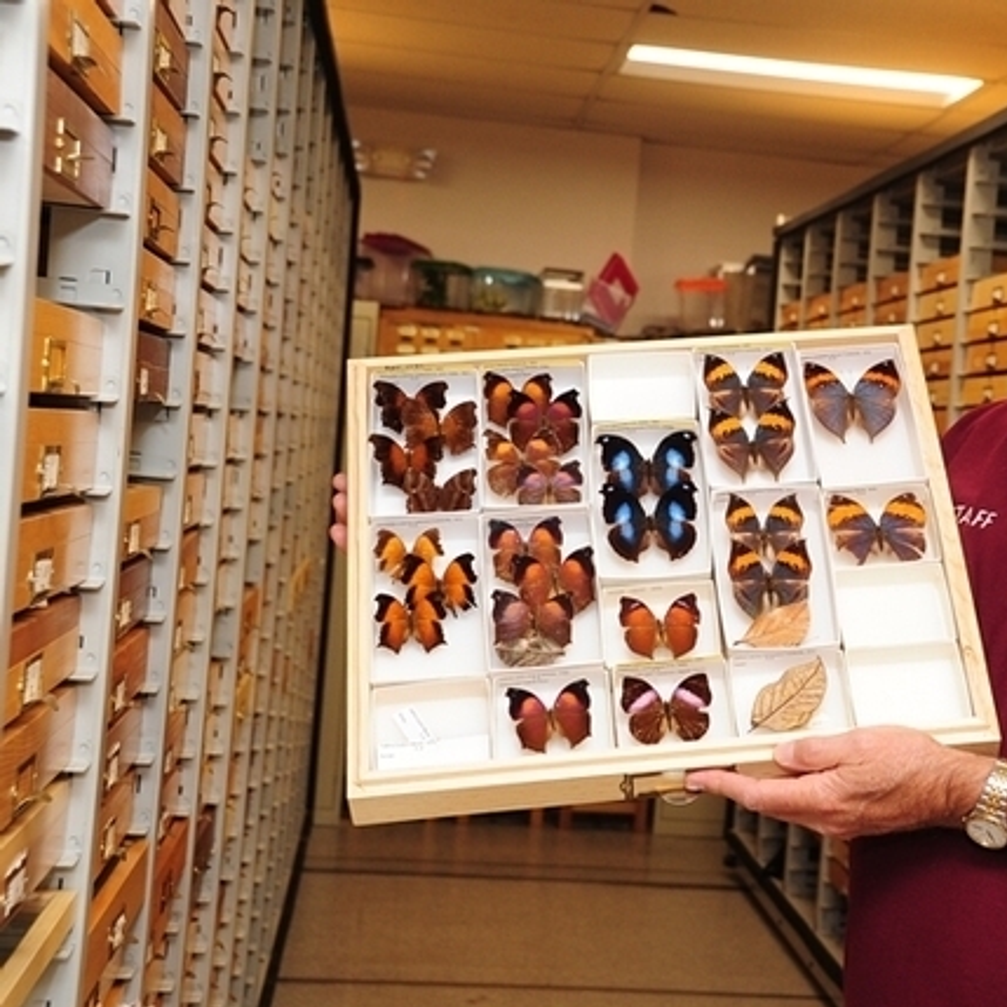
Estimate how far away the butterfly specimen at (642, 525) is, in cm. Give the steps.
Edge pixels: (602, 513), (696, 513)
Physical span ~ 10.5 cm
Apparent span = 696 - 602 = 94 px
Focal length ~ 1870 px
Distance = focal length * physical span / apparent span = 1870 * 10.5 / 94 = 208.9 cm
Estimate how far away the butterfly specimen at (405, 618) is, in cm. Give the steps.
Edge pixels: (374, 616), (445, 616)
Physical span ~ 7.7 cm
Apparent span = 445 - 374 = 71 px
Distance = focal length * physical span / apparent span = 1870 * 7.7 / 71 = 202.8 cm
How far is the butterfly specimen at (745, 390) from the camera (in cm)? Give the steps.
Edge pixels: (703, 379), (787, 379)
Physical span ~ 9.7 cm
Apparent span = 787 - 703 = 84 px
Distance = focal length * physical span / apparent span = 1870 * 9.7 / 84 = 215.9 cm
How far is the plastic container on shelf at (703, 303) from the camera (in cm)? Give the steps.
Edge pixels: (700, 275), (700, 332)
Physical span ~ 31.8 cm
Apparent span = 332 - 275 = 57 px
Distance = focal length * physical span / apparent span = 1870 * 31.8 / 57 = 1043.3 cm
